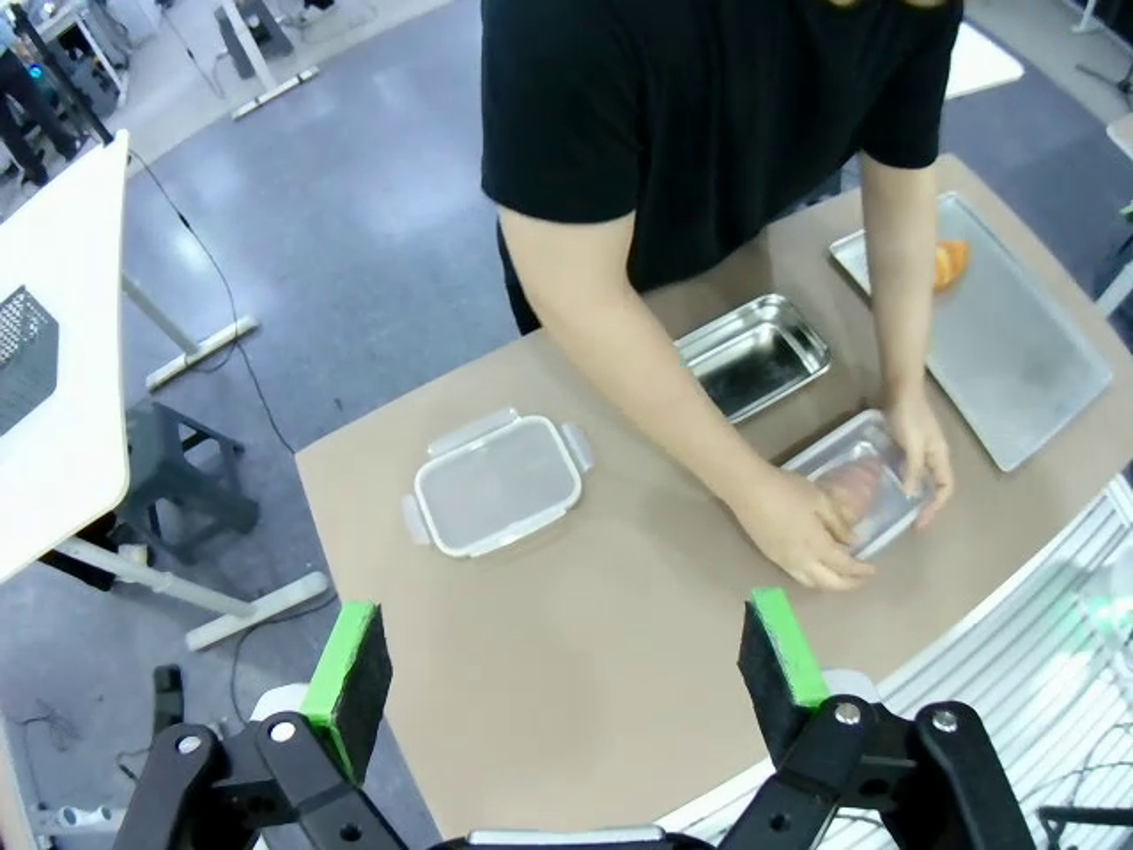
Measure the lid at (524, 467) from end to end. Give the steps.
Physical size ≈ 21.7 cm
Edge pixels: (422, 518), (583, 438)
Size in pixels = sqrt((583 - 422)^2 + (518 - 438)^2) = 180 px
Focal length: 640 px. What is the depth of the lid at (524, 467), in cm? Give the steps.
Distance = focal length * physical size / size in pixels = 640 * 21.7 / 180 = 77.2 cm
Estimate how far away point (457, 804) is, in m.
0.615
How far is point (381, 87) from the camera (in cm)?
260.0
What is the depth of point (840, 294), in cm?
82.9
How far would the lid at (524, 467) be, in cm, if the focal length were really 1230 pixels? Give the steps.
Distance = focal length * physical size / size in pixels = 1230 * 21.7 / 180 = 148.3 cm
